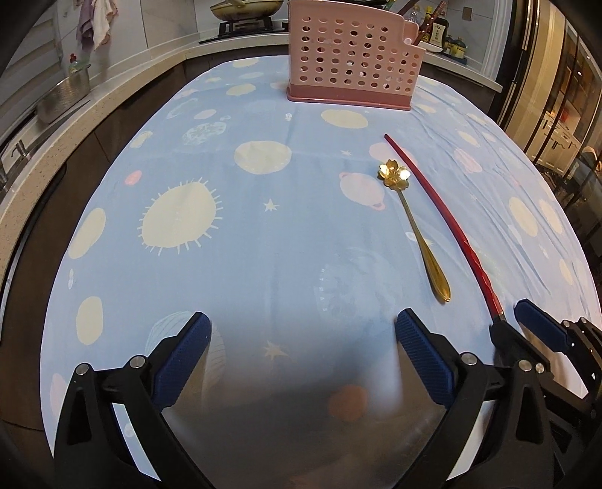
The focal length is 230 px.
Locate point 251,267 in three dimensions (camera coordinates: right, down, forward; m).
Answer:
(-0.028, 0.013, 0.130)

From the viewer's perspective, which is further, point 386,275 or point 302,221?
point 302,221

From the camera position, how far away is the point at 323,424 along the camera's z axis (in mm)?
84

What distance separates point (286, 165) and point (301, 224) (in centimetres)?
6.2

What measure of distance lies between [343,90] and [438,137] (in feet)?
0.449

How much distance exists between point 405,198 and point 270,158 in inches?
4.52

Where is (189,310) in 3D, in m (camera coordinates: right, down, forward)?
(-0.062, 0.037, 0.113)

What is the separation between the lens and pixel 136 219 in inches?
5.85

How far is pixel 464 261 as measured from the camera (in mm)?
133

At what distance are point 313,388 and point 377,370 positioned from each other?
0.033 m

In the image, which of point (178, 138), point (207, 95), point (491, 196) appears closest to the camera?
point (491, 196)

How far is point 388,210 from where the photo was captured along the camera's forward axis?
0.513 feet

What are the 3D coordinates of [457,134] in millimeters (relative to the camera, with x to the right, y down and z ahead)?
(224, -157, 248)

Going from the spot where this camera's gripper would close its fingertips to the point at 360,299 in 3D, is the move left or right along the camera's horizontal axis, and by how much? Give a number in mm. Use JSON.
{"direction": "right", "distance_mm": 32}

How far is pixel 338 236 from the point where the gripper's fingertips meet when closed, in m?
0.047

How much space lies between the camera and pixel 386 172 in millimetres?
169

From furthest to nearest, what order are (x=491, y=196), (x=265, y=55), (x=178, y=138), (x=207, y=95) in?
(x=265, y=55) → (x=207, y=95) → (x=178, y=138) → (x=491, y=196)

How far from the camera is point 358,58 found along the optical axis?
21.1 cm

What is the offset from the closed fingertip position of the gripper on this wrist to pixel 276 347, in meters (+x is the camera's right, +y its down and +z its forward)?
(-0.012, 0.016, -0.025)

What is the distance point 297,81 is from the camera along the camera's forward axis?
243 millimetres

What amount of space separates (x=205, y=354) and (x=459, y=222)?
19.7 cm

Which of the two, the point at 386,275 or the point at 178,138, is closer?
the point at 386,275

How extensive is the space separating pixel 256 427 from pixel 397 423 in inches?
2.72

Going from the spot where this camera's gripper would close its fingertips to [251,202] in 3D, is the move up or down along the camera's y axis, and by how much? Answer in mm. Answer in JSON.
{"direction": "up", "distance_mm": 63}

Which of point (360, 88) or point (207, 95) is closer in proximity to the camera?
point (360, 88)

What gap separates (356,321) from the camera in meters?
0.114

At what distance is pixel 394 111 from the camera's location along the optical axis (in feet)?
0.861
